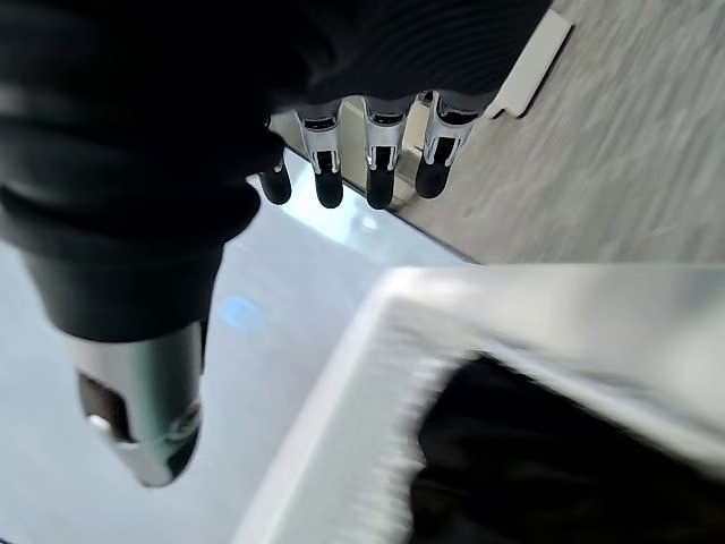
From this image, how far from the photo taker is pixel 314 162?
0.174m

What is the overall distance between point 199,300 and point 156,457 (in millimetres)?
29

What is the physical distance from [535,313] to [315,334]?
415 millimetres

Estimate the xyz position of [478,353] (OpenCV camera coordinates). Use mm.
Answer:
(68, 33, 185)

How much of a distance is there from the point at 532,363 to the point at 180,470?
12.6 centimetres

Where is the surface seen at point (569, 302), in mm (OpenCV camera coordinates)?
(85, 5, 136)

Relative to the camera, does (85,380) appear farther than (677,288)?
No

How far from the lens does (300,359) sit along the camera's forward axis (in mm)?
534

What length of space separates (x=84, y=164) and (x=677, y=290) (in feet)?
0.667

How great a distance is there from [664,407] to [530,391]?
50 millimetres

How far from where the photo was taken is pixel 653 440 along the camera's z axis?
0.477 ft

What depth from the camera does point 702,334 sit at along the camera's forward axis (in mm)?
139

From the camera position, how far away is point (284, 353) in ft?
1.746

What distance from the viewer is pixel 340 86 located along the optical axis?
0.200 feet

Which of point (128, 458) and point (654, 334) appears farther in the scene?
point (654, 334)

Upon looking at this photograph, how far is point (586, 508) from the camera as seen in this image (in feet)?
0.469

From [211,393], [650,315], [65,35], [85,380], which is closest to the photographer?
[65,35]

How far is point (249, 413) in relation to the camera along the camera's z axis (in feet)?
1.716

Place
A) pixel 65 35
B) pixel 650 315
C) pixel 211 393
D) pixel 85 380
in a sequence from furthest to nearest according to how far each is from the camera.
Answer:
pixel 211 393 > pixel 650 315 > pixel 85 380 > pixel 65 35

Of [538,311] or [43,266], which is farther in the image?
[538,311]

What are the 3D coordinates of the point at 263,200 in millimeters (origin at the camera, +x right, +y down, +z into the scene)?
(-121, -131, 528)

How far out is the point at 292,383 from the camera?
531 mm

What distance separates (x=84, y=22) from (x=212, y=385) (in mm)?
538
